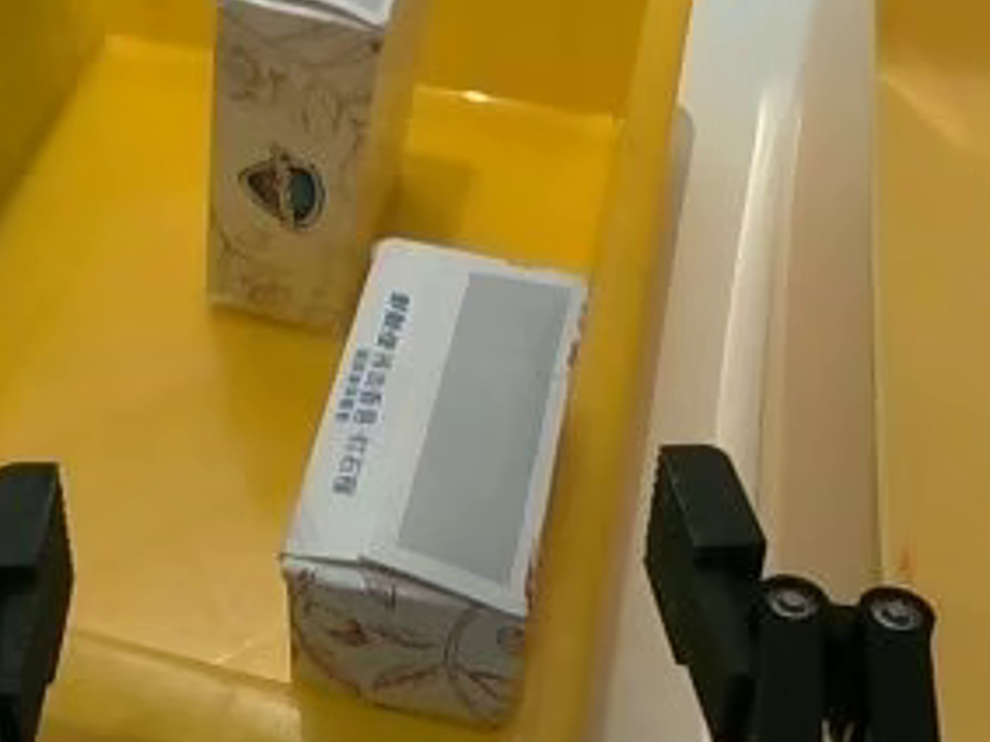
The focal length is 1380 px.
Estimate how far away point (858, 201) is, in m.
0.218
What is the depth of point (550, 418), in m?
0.191
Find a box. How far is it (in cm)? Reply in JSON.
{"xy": [414, 537], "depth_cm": 18.0}
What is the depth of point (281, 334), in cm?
32.7
